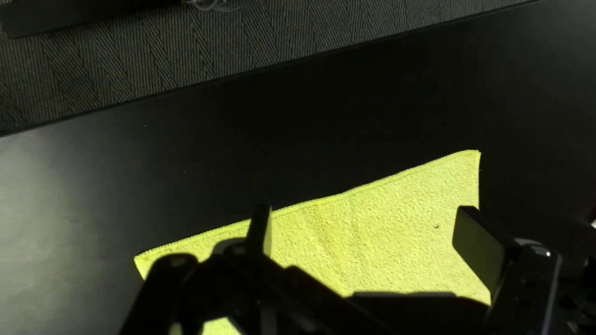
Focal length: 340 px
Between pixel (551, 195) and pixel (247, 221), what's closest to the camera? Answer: Depth-wise, of pixel (551, 195) and pixel (247, 221), the nearer is pixel (247, 221).
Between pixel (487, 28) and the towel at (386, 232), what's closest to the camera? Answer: Depth-wise, of pixel (487, 28) and the towel at (386, 232), the nearer is pixel (487, 28).
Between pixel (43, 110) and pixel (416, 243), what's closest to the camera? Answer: Depth-wise, of pixel (43, 110) and pixel (416, 243), the nearer is pixel (416, 243).
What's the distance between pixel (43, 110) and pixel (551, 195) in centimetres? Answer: Pixel (551, 195) lies at a distance from pixel (43, 110) of about 111.2 centimetres.
